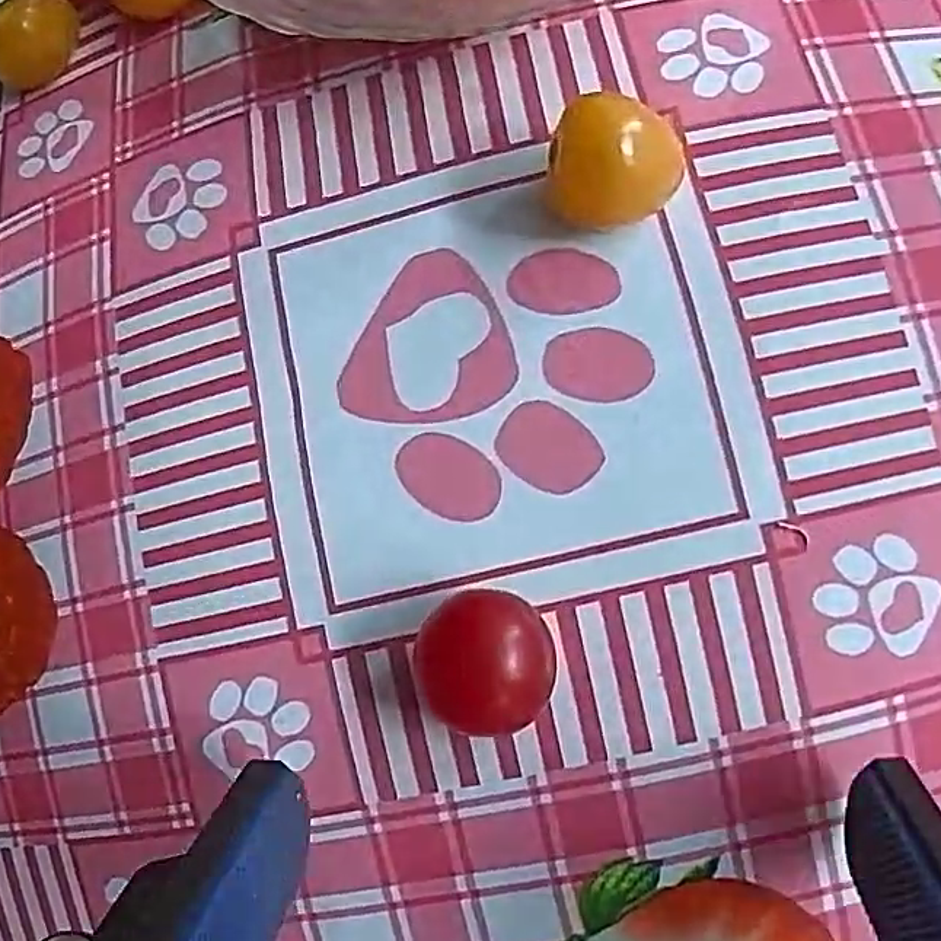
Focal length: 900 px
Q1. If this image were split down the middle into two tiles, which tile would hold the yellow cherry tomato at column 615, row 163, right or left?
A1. right

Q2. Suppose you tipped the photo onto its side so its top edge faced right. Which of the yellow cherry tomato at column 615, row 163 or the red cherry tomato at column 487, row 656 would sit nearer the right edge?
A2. the yellow cherry tomato

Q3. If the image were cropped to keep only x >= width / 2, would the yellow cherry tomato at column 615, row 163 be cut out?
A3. no

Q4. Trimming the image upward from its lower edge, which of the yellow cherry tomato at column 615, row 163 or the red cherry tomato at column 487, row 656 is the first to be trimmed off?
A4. the red cherry tomato

